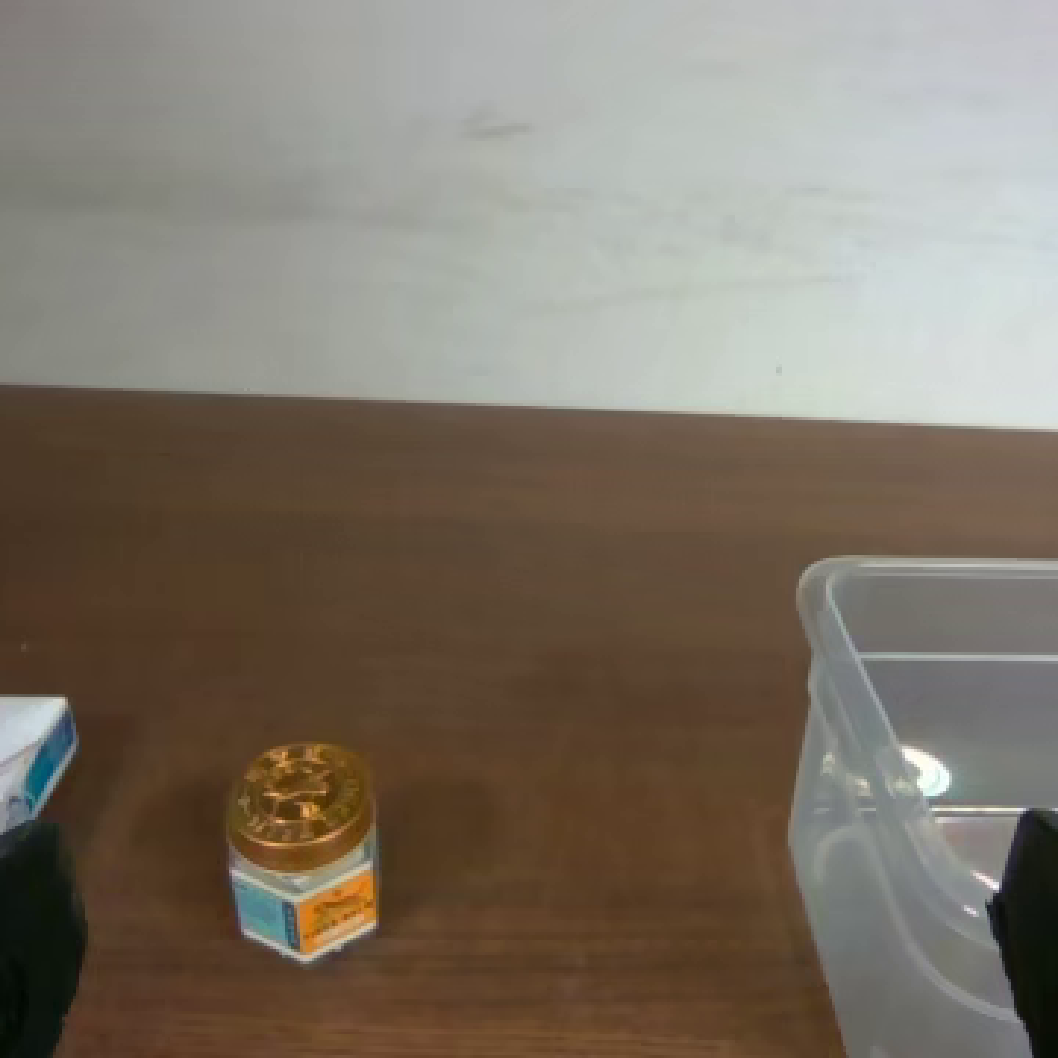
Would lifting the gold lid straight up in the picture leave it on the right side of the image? No
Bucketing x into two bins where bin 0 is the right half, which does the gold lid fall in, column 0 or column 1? Column 1
